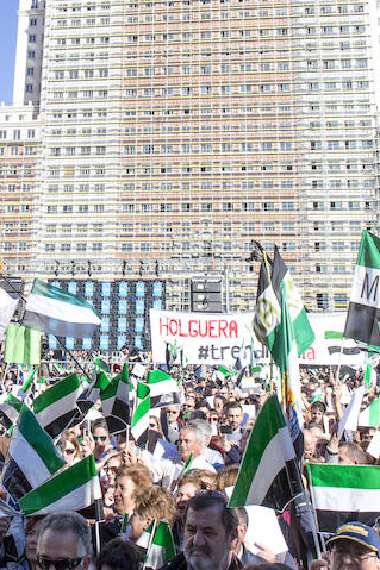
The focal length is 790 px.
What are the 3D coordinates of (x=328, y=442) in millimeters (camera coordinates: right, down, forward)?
(1680, 1898, 10129)

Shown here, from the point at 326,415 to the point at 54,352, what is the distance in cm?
4536

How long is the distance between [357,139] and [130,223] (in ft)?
71.5

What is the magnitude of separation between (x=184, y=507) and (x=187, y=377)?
2235 centimetres

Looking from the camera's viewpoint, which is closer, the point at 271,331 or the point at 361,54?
the point at 271,331

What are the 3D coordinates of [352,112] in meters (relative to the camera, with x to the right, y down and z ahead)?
(14.68, -15.63, 71.14)

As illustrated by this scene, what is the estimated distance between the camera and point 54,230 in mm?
72562

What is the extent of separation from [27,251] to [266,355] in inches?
2205

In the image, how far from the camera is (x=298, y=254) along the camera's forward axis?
6951 cm

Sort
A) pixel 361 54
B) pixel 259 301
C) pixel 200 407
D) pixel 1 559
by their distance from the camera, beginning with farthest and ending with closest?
pixel 361 54
pixel 200 407
pixel 259 301
pixel 1 559

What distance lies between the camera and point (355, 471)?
4926 millimetres

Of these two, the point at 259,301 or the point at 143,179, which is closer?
the point at 259,301

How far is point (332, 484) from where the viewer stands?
4.89 m

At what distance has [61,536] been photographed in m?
3.58

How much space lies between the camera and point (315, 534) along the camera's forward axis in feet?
14.7

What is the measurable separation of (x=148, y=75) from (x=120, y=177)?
1051 centimetres

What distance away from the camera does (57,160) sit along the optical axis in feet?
242

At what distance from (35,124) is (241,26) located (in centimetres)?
2240

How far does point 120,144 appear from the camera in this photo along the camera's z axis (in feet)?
240

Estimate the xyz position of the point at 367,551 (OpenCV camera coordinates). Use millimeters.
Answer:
(767, 1149, 3676)

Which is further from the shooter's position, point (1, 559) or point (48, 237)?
point (48, 237)

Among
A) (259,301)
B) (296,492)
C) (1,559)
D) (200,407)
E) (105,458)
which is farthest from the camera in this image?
(200,407)

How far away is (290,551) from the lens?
17.2 feet
